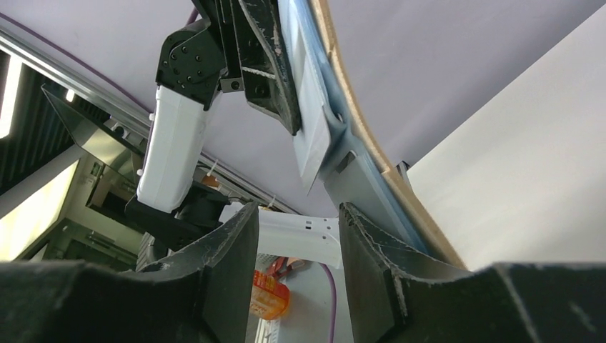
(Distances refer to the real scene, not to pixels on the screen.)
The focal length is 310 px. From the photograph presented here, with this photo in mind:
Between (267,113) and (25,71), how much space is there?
354.5 cm

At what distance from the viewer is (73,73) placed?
2.180 feet

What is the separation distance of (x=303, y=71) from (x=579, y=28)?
616 mm

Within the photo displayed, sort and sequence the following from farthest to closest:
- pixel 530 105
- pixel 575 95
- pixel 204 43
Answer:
pixel 530 105 > pixel 575 95 > pixel 204 43

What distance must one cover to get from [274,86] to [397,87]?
511mm

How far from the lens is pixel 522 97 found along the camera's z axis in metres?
0.525

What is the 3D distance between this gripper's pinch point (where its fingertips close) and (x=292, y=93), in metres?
0.055

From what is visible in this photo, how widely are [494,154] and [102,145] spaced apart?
0.757 m

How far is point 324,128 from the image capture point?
0.121 metres

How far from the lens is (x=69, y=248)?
430.6 centimetres

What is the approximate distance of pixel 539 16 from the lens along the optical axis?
1.758 ft

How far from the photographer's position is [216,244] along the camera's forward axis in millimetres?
91

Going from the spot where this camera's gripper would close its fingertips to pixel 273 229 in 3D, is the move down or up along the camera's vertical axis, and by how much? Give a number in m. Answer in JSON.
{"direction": "down", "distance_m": 0.063}

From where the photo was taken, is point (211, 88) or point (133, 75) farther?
point (133, 75)

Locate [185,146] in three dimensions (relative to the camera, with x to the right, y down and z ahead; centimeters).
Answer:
(-13.4, -3.1, 35.6)

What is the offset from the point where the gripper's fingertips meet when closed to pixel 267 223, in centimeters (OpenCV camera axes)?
(-4.6, 5.4, 28.5)

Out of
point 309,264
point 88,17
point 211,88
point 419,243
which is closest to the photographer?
point 419,243

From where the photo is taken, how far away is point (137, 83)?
67.5 cm

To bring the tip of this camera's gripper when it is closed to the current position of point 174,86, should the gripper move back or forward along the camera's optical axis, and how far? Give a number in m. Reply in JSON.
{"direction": "forward", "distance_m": 0.157}

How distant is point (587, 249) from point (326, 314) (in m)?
0.465

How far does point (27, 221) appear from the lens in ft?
12.203

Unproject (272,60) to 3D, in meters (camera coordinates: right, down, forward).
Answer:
(-0.015, -0.058, 0.159)

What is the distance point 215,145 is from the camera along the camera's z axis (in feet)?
2.457

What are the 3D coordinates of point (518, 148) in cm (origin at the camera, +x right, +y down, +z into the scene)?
(33.5, -3.7, 47.4)

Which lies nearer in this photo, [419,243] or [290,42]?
[419,243]

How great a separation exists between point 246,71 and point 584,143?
0.446 m

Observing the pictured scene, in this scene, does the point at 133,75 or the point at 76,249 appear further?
the point at 76,249
